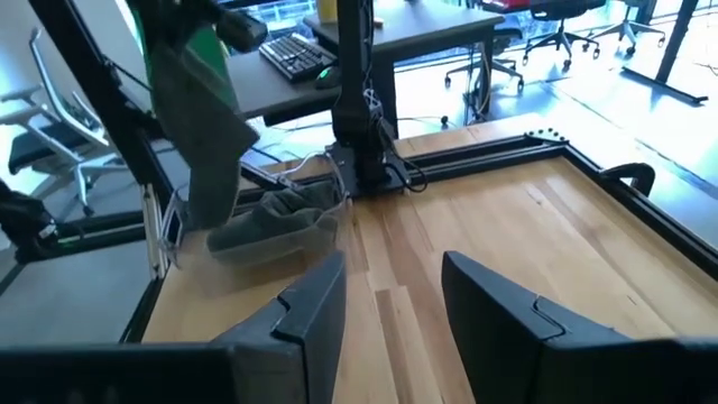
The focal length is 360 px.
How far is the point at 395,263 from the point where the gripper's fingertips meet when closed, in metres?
0.430

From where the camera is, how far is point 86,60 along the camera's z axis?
471 mm

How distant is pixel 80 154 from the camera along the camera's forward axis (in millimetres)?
2473

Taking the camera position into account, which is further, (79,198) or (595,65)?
(595,65)

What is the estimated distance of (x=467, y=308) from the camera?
86 mm

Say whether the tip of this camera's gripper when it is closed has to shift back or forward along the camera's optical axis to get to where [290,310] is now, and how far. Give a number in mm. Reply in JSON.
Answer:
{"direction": "back", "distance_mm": 42}

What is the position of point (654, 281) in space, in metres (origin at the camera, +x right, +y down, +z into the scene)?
(0.360, 0.098, 0.449)

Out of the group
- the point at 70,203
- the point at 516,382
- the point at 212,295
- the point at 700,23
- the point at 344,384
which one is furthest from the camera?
the point at 700,23

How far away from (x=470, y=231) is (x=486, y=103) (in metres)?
2.454

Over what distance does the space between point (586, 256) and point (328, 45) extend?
0.954 m

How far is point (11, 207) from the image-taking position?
0.578 metres

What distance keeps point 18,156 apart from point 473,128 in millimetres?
2583

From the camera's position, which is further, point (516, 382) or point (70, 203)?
point (70, 203)

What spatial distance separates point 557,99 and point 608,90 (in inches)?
17.00

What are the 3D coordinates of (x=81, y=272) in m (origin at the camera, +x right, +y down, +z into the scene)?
(-1.499, 0.367, 1.895)

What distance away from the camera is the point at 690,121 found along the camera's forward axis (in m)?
2.353

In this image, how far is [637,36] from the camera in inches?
140.19

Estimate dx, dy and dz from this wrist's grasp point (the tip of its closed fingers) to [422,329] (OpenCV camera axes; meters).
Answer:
(0.058, 0.135, 0.329)

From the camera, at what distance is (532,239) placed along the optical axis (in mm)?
533

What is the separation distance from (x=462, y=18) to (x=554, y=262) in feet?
2.716

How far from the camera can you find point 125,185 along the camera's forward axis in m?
2.567

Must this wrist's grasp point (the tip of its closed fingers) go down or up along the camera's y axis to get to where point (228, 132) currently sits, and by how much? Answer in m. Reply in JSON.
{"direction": "up", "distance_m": 0.100}

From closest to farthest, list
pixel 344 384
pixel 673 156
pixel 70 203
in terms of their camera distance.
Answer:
pixel 344 384
pixel 673 156
pixel 70 203

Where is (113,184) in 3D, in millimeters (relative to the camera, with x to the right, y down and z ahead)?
(-1811, -129, 2591)

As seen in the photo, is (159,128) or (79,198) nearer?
(159,128)

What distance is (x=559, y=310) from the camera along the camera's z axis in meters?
0.068

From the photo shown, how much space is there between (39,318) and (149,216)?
1.664m
